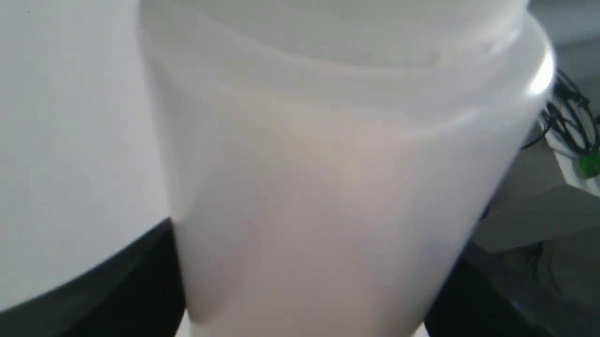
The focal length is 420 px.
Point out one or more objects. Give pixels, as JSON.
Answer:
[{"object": "squeeze bottle", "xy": [328, 187]}]

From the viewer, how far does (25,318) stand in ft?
0.213

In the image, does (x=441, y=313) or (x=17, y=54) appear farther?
(x=17, y=54)

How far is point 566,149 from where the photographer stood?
1702 mm

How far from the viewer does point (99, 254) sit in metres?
0.256

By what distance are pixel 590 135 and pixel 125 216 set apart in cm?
204.6

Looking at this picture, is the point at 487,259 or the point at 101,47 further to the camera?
the point at 101,47

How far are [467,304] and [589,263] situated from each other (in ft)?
10.441

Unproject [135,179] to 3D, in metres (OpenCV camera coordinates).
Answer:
(-0.113, 0.015, 0.289)

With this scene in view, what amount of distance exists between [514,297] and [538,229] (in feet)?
7.442

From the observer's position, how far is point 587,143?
5.827ft

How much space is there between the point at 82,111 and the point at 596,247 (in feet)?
10.502

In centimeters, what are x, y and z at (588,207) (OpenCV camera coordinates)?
(122.3, 20.9, 178.8)

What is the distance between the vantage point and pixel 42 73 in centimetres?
28.0

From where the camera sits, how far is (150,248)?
0.095 metres

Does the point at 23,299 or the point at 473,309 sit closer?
the point at 473,309

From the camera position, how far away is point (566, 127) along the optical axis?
1.759m

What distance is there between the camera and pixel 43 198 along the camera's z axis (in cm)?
25.0
